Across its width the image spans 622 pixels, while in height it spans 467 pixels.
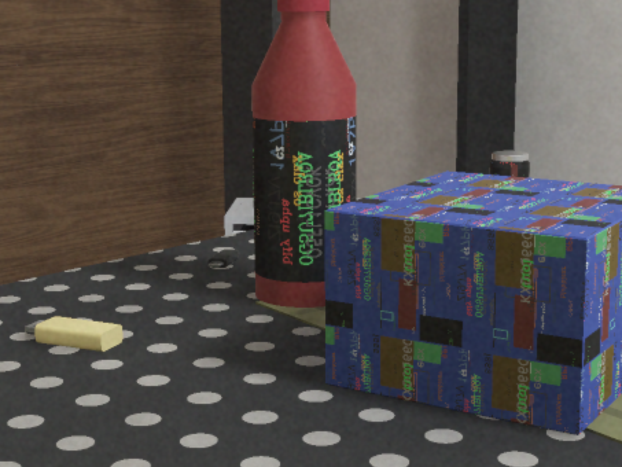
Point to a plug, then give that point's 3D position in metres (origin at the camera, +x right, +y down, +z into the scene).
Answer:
(76, 333), at (-0.122, 0.052, 0.604)

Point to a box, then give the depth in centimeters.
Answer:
(499, 294), 49.1 centimeters

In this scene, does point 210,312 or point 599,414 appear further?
point 210,312

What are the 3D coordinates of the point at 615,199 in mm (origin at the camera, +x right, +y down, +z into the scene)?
(142, -16, 548)

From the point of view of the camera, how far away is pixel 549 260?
47.7 centimetres

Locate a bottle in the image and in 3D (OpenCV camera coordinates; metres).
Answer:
(300, 150), at (-0.006, -0.047, 0.658)

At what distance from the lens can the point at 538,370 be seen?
0.49 m

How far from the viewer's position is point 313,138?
25.86 inches

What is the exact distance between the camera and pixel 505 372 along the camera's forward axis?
49.6 centimetres

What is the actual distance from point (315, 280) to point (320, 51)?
13.1 cm

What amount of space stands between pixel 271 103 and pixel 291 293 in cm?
11.0

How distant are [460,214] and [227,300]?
223 mm

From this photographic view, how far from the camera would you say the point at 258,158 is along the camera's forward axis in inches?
26.54

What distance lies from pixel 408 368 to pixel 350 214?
73mm

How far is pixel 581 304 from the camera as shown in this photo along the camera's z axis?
473 mm

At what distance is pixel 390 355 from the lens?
52.5 centimetres

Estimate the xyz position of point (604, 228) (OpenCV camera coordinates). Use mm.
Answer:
(122, -2, 486)

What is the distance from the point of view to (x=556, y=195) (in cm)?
56.0

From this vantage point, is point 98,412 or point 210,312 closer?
point 98,412
